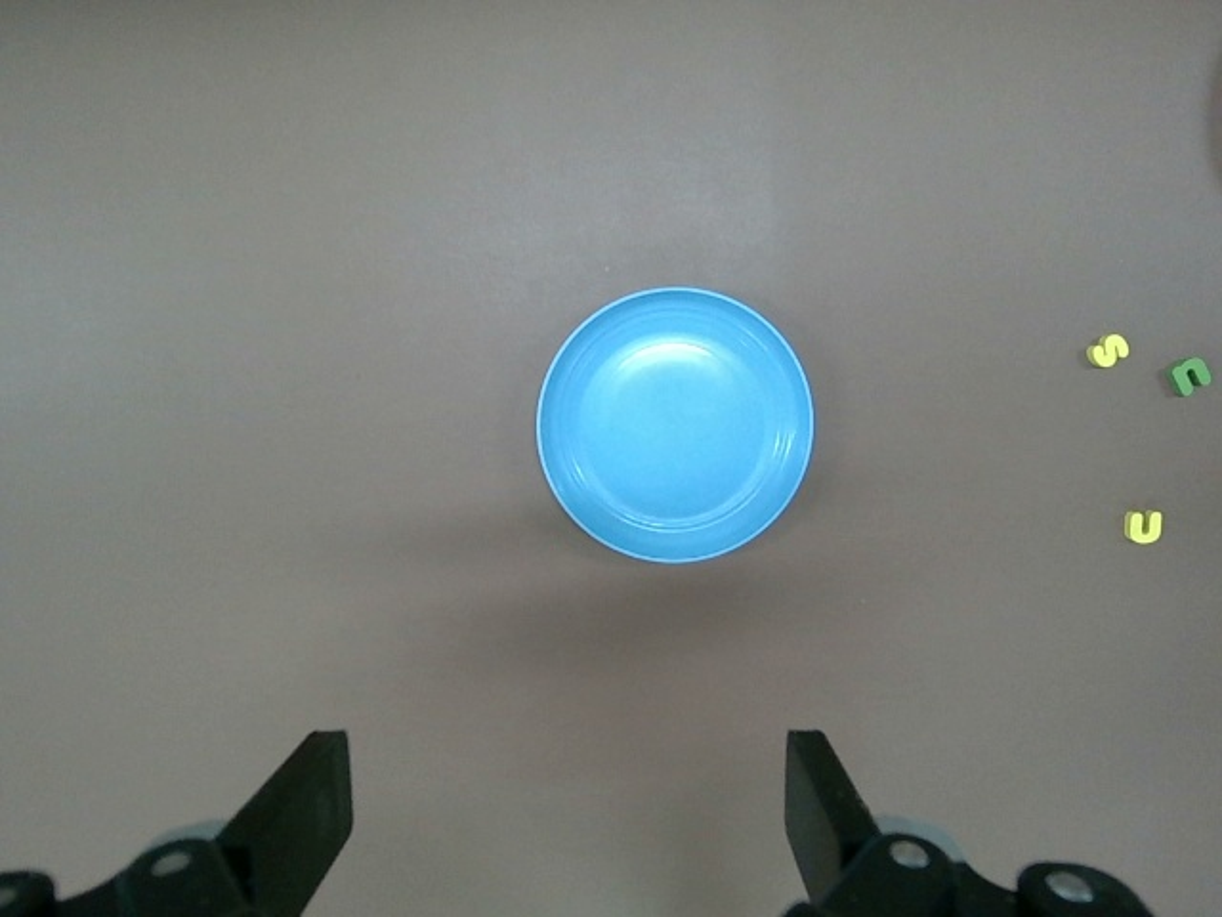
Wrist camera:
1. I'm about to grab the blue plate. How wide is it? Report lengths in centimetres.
Side to side, the width of the blue plate is about 19.7 cm.
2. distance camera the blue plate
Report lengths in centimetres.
The blue plate appears at a camera distance of 54.3 cm.
